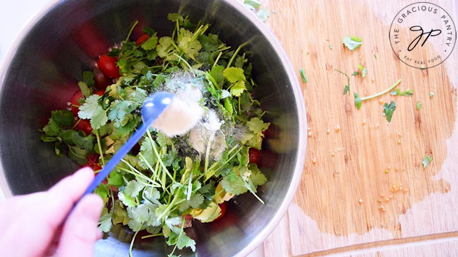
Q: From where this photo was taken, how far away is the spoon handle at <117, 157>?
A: 41.0cm, roughly.
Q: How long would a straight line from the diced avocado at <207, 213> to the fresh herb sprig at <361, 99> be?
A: I get 18.2cm.
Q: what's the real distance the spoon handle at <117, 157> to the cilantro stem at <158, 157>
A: I'd say 6.7cm.
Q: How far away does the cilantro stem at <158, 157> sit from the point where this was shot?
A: About 47.4cm from the camera.
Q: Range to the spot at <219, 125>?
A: Close to 47.4cm.
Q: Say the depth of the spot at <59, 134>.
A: Around 50.2cm.
